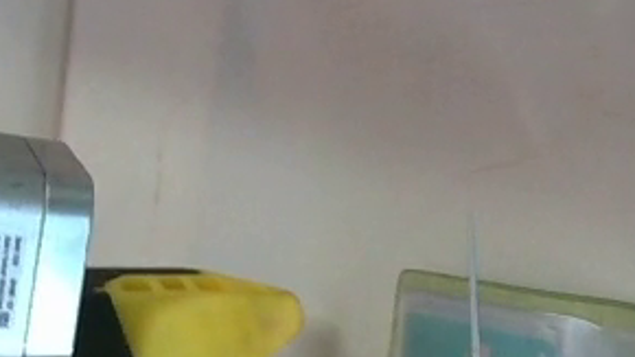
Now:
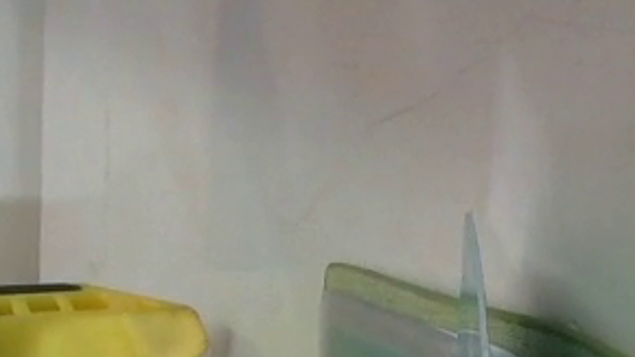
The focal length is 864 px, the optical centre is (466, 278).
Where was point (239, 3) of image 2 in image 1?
[333, 70]
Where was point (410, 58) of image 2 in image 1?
[505, 126]
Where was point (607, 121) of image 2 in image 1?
out of view
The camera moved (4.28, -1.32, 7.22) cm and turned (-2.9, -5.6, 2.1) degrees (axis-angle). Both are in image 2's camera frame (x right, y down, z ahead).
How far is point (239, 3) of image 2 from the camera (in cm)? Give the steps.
Match in image 1: (333, 70)
Lens distortion: small
Without the rotation = (333, 70) rotated by (2.9, 5.6, -2.1) degrees = (409, 29)
Parallax in x = 409 − 239 = 170 px
Pixels from centre = 409 − 466 = -57 px
Depth = (focal length × move right − pixels from centre × move ahead) / parallax = (864 × 4.28 − (-57) × 7.22) / 170 = (3697.92 − (-411.54)) / 170 = 4109.46 / 170 = 24.2 cm
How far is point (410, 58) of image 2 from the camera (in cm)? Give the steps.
Match in image 1: (505, 126)
Lens distortion: small
Without the rotation = (505, 126) rotated by (2.9, 5.6, -2.1) degrees = (585, 76)
Parallax in x = 585 − 410 = 175 px
Pixels from centre = 585 − 466 = 119 px
Depth = (focal length × move right − pixels from centre × move ahead) / parallax = (864 × 4.28 − 119 × 7.22) / 175 = (3697.92 − 859.18) / 175 = 2838.74 / 175 = 16.2 cm
